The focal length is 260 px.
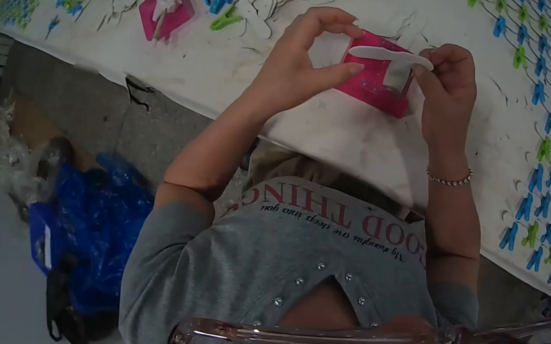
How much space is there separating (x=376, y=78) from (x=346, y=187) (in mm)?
204

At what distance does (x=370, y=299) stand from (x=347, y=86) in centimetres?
27.6

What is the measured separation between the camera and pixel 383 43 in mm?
315

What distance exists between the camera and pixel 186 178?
1.075 ft

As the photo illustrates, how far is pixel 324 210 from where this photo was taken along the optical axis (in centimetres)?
26.0

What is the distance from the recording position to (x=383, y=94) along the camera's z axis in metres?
0.330

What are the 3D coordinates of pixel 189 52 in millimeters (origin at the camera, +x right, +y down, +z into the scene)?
(-152, -207, 400)

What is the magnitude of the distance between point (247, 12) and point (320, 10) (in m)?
0.215

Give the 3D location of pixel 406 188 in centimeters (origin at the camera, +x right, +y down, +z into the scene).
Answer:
(19.8, 2.4, 35.7)

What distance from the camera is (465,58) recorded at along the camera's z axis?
0.195 metres

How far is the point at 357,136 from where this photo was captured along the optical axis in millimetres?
367

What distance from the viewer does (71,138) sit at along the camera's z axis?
138.9 cm

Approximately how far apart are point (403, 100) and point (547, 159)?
1.065ft

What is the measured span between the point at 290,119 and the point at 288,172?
112 mm

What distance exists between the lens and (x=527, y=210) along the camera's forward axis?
298mm

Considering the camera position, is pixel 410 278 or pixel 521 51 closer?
pixel 410 278

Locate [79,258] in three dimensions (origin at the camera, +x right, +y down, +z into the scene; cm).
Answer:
(-114.9, 47.4, 112.0)

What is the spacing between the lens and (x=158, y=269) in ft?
0.627

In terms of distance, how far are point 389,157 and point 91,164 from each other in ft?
5.184
